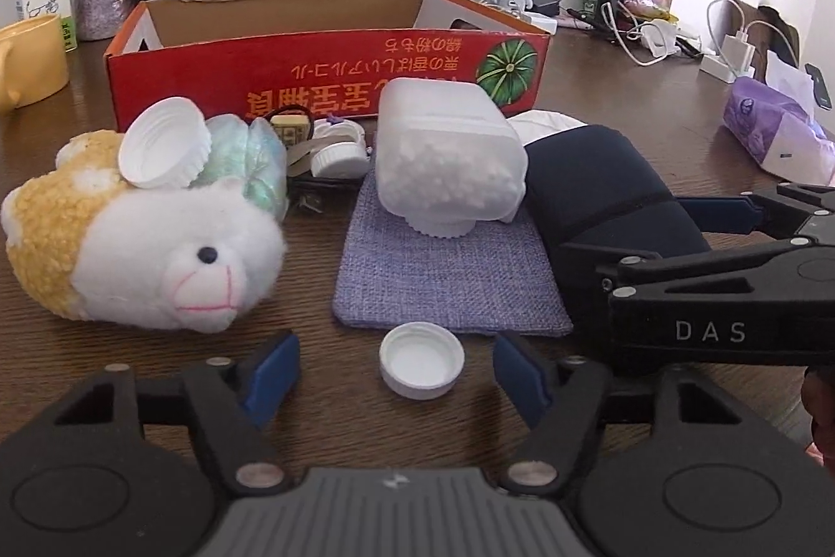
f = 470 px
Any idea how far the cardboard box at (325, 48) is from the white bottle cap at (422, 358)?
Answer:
Straight line: 203 millimeters.
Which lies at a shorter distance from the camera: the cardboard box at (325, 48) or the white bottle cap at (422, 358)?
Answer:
Going with the white bottle cap.
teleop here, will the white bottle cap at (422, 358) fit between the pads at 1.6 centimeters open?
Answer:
No
